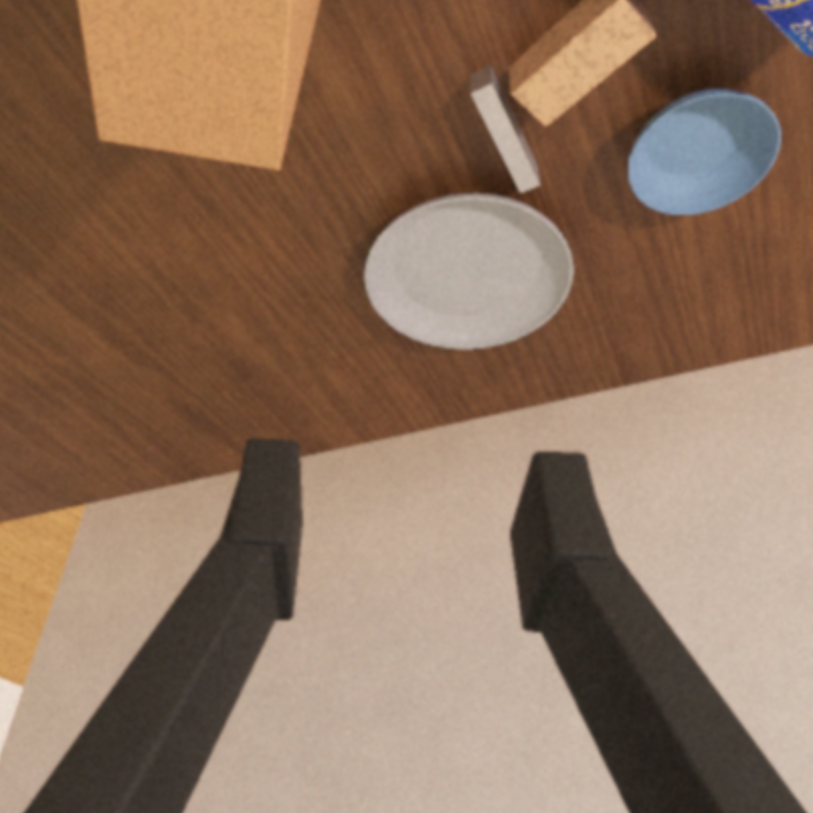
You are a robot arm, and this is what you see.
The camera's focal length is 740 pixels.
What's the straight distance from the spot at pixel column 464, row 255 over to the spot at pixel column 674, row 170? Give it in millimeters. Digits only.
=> 145
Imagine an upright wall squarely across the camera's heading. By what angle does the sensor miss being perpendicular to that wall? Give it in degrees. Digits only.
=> 53
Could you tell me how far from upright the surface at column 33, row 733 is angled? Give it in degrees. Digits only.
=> 0
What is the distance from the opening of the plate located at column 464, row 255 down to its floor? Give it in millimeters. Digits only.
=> 17
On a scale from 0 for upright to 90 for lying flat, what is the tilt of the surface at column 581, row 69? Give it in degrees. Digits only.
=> 90
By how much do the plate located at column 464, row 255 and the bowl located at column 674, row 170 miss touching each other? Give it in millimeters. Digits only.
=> 54
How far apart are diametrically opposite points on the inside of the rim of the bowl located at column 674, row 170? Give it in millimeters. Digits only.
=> 78
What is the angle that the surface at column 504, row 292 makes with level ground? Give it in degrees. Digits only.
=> 0
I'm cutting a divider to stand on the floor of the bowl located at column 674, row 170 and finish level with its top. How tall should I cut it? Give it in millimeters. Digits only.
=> 21
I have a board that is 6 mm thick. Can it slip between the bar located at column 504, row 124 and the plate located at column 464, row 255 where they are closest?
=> yep
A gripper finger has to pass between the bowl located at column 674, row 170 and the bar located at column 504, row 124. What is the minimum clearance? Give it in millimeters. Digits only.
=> 51
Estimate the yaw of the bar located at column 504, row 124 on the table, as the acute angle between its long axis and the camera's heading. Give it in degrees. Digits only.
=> 29
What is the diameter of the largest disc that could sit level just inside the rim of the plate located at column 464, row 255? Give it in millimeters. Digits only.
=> 142
